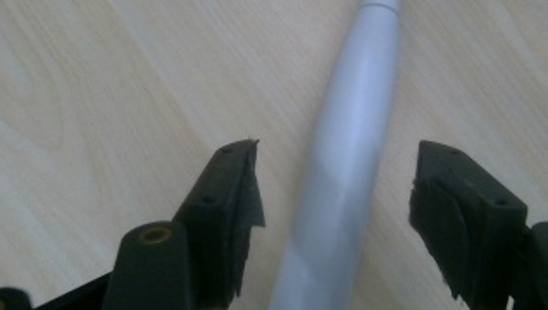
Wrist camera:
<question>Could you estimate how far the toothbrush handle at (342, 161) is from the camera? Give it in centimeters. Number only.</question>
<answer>13.1</answer>
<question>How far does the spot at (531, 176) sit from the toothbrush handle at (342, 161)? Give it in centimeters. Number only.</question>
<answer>7.6</answer>
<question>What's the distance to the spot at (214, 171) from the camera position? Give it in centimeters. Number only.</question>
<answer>8.6</answer>
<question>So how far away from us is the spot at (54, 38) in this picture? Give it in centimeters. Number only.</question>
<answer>15.8</answer>
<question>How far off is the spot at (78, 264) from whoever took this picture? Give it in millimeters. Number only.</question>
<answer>145</answer>
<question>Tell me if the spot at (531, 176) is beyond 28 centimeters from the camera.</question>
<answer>no</answer>
